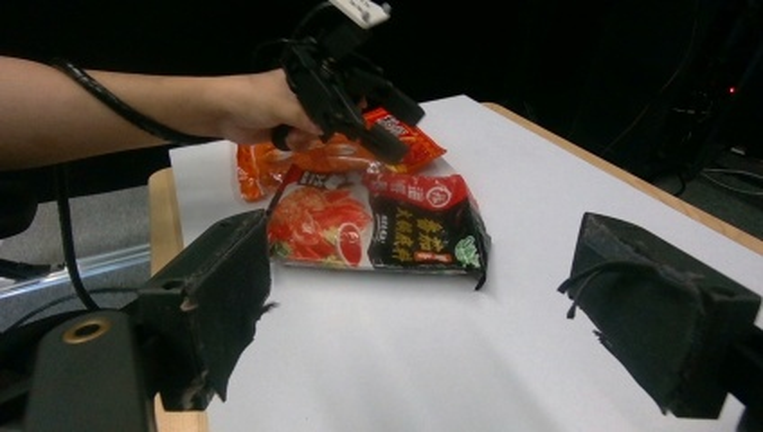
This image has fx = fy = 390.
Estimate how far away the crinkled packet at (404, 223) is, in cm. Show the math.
Actual span: about 21.3 cm
Opposite edges: (270, 205), (486, 234)
Span in pixels = sqrt((486 - 270)^2 + (234 - 205)^2) = 218 px
Depth = focal length * actual span / span in pixels = 390 * 21.3 / 218 = 38.1 cm
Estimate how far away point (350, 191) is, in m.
0.404
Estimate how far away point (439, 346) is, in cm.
29.6
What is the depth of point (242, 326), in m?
0.082
